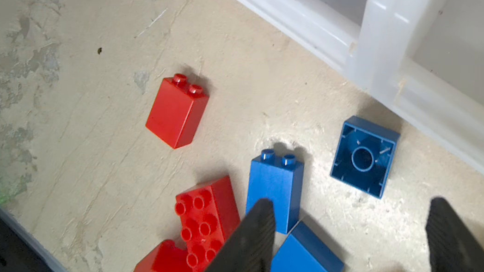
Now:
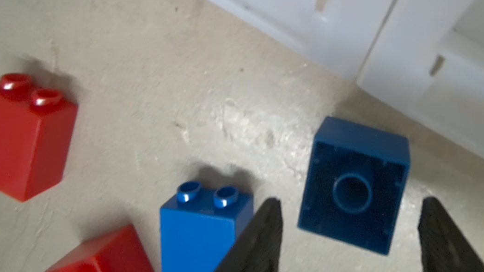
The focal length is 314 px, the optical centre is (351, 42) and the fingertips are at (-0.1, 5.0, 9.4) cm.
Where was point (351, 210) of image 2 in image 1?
[361, 169]
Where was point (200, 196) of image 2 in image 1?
[273, 157]
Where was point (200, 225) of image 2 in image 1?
[273, 173]
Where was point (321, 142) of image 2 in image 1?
[347, 125]
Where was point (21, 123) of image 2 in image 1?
[182, 102]
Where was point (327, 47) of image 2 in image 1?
[354, 73]
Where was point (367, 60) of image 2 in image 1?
[373, 81]
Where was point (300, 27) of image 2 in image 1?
[342, 60]
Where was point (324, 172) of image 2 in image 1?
[347, 146]
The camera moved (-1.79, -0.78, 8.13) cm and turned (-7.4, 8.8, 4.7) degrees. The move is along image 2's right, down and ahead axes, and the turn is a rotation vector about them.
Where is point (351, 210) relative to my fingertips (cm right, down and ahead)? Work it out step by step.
Same point in image 1: (361, 169)
Lens distortion: small
With the camera's turn undone = (361, 169) rotated by (7.4, -8.8, -4.7) degrees = (322, 125)
Shift in y = 125 - 210 = -85 px
Pixels from centre = 125 - 42 = 83 px
Depth = (focal length * move down - pixels from centre * move ahead) / shift = (314 * (-0.78) - 83 * 8.13) / (-85) = (-244.92 - 674.79) / (-85) = -919.71 / (-85) = 10.8 cm
Right of the camera: about 0.0 cm
Down from the camera: about 5.4 cm
From the fingertips = (right, down, depth) - fingertips = (0.0, 5.4, 10.8) - (-0.1, 5.0, 9.4) = (0.1, 0.4, 1.4) cm
Between the fingers? maybe
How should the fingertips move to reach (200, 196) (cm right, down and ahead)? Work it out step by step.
Same point in image 1: (273, 157)
Lens distortion: small
With the camera's turn undone = (273, 157) rotated by (7.4, -8.8, -4.7) degrees = (232, 125)
Shift in y = 125 - 196 = -71 px
Pixels from centre = 125 - 42 = 83 px
Depth = (focal length * move down - pixels from centre * move ahead) / shift = (314 * (-0.78) - 83 * 8.13) / (-71) = (-244.92 - 674.79) / (-71) = -919.71 / (-71) = 13.0 cm
Right of the camera: about -6.3 cm
Down from the camera: about 6.0 cm
From the fingertips = (right, down, depth) - fingertips = (-6.3, 6.0, 13.0) - (-0.1, 5.0, 9.4) = (-6.2, 1.0, 3.6) cm
Between the fingers? no
